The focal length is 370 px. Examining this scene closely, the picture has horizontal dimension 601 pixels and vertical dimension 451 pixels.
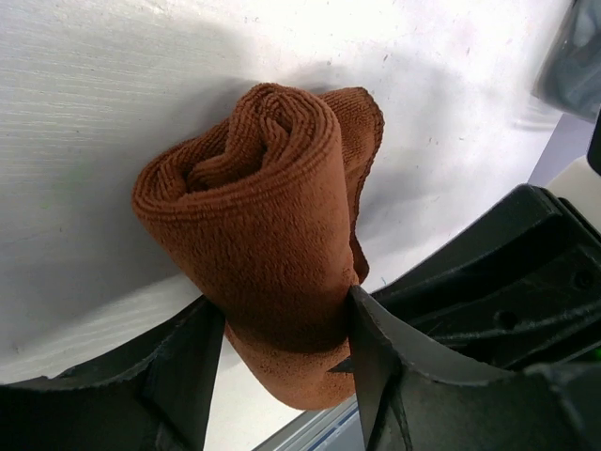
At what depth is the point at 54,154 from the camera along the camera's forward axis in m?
0.102

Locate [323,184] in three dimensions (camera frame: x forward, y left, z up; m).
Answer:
(0.102, -0.005, 0.012)

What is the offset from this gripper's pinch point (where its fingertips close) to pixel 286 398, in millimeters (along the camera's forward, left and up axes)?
(18, 1, -53)

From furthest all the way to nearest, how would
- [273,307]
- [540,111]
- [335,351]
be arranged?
[540,111]
[335,351]
[273,307]

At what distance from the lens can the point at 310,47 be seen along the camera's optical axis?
15.0 centimetres

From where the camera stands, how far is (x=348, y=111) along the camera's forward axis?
140mm

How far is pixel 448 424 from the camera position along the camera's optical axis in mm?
53

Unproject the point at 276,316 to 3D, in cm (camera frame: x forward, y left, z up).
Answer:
(12.2, 1.0, -2.9)

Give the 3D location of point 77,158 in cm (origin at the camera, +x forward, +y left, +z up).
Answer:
(10.6, 6.7, 2.1)

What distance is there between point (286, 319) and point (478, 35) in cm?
24.7

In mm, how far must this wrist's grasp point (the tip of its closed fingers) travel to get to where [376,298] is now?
53

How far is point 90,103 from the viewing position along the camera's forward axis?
0.336 feet

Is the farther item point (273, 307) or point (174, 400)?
point (273, 307)

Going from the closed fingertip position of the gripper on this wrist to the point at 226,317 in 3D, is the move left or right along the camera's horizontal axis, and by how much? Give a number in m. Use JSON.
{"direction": "left", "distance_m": 0.020}

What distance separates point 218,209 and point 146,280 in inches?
2.76

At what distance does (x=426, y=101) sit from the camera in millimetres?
243

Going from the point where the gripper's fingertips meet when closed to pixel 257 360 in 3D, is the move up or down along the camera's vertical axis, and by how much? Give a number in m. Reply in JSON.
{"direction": "down", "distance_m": 0.027}

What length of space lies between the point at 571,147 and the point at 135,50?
2.400 feet

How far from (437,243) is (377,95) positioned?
25.1cm

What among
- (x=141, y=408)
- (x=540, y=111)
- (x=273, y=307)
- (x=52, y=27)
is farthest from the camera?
(x=540, y=111)

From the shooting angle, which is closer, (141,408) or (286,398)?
(141,408)

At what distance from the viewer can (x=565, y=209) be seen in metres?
0.162

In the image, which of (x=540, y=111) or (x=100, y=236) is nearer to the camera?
(x=100, y=236)

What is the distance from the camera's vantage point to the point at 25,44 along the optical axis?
8.7 cm

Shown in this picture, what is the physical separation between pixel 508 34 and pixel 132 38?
0.984ft

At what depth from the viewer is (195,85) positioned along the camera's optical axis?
12.2 cm

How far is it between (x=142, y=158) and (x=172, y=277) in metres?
0.055
